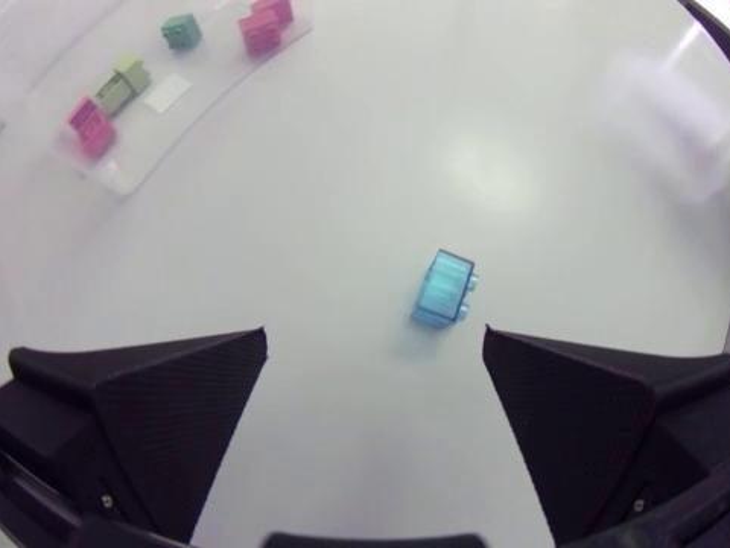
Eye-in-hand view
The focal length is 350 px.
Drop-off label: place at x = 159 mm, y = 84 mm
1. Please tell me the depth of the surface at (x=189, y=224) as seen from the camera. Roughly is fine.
21 cm.
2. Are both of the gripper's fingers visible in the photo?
Yes, both fingers are visible.
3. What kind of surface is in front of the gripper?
It is a smooth, white, slightly shiny surface.
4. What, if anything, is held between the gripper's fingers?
The gripper isn't holding anything.
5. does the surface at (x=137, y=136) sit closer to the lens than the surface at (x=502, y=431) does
No.
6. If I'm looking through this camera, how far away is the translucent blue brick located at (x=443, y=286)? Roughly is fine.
17 cm.
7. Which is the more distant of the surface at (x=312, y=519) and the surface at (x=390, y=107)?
The surface at (x=390, y=107).
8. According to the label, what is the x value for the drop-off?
The x value is 159 mm.
